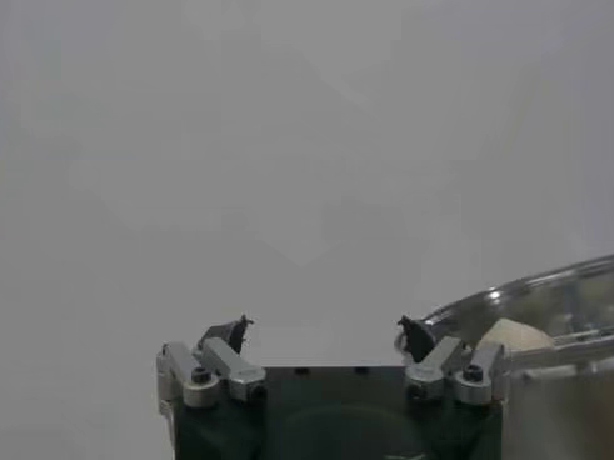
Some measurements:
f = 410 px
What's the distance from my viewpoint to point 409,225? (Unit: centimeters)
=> Approx. 67.9 centimeters.
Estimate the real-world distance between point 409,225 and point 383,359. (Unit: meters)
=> Approx. 0.218 meters.
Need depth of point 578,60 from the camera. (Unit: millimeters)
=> Approx. 802 millimeters.
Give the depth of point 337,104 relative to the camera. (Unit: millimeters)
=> Approx. 679 millimeters.
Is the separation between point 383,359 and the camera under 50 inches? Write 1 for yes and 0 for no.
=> 1
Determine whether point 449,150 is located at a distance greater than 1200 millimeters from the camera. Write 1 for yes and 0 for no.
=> 0
